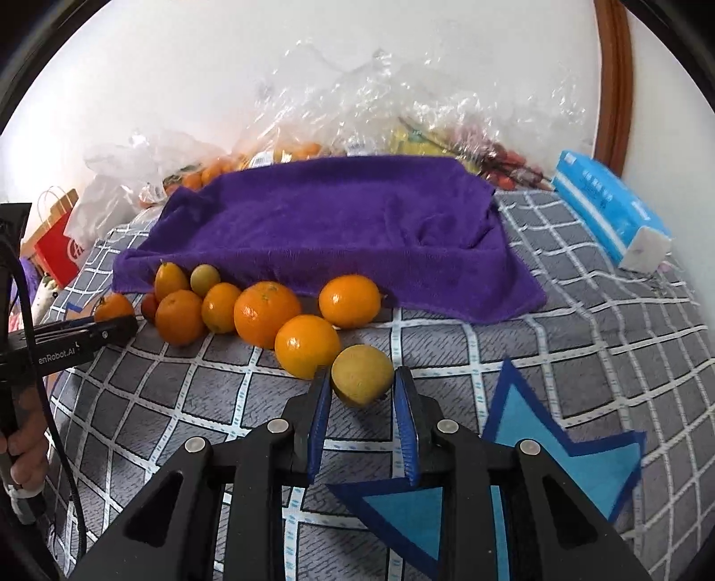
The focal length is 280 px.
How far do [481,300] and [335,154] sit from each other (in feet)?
1.000

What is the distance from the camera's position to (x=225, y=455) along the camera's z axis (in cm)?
6.2

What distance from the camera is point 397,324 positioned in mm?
165

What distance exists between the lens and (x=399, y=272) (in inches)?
6.42

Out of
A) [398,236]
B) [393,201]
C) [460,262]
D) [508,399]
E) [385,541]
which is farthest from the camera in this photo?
[393,201]

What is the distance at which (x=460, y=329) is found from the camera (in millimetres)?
153

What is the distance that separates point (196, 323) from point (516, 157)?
0.418 meters

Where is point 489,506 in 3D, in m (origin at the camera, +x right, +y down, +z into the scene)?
(0.027, 0.043, 0.042)

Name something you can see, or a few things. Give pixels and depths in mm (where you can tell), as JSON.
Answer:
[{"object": "orange", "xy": [308, 345], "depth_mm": 132}, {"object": "small yellow-green fruit", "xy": [362, 374], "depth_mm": 108}, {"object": "towel", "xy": [330, 233], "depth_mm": 239}, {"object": "blue tissue pack", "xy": [612, 209]}]

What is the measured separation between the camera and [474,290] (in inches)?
6.04

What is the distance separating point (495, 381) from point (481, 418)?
0.072 feet

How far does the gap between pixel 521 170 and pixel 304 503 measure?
1.341 feet

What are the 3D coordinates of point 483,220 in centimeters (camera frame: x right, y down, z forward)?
(8.4, -5.9, 17.2)

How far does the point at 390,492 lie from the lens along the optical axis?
96 millimetres

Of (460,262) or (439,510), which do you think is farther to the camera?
(460,262)

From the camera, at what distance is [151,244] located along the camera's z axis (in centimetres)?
22.3

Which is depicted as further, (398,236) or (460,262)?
(398,236)

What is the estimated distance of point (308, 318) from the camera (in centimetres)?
14.1
